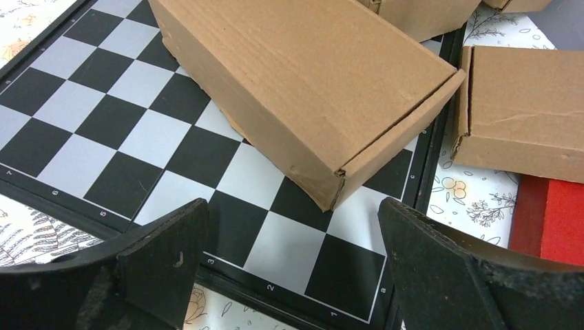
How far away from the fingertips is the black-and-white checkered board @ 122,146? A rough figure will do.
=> Approx. 5 in
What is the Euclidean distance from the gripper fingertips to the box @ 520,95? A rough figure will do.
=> Approx. 6 in
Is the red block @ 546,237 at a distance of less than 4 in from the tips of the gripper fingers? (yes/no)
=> No
